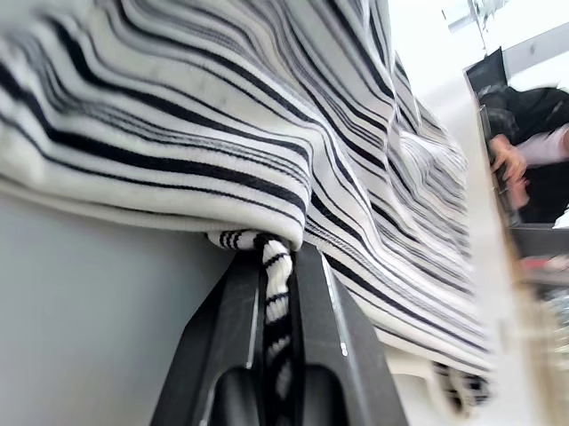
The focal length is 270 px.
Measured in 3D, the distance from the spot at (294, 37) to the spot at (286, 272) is 9.5 centimeters.
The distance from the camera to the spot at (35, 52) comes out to 6.9 centimeters.
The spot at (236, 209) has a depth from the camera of 7.1 centimeters.
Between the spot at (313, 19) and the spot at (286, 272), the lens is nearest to the spot at (286, 272).
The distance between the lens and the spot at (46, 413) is 6.1 centimeters.
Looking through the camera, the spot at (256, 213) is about 7.2 centimeters away.
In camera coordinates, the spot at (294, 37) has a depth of 10.7 centimeters.
